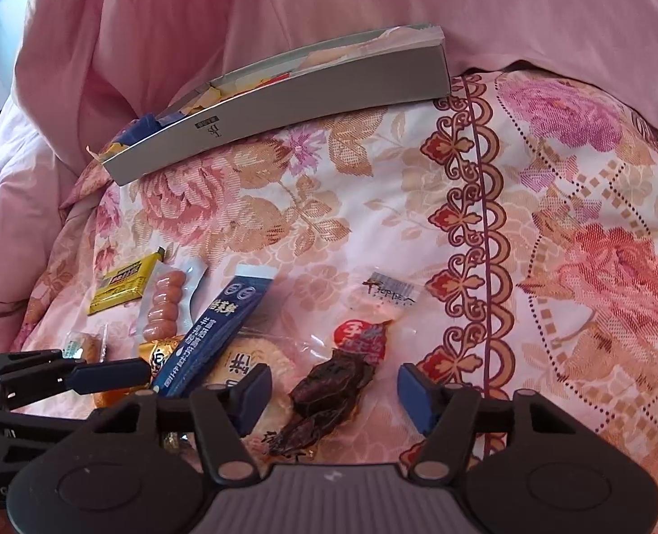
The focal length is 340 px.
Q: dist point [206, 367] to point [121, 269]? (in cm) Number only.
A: 21.6
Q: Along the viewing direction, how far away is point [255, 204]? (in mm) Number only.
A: 271
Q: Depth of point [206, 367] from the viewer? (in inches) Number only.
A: 6.6
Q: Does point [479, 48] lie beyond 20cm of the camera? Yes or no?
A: Yes
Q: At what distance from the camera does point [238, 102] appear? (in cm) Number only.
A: 21.6
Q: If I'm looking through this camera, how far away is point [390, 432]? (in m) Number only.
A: 0.134
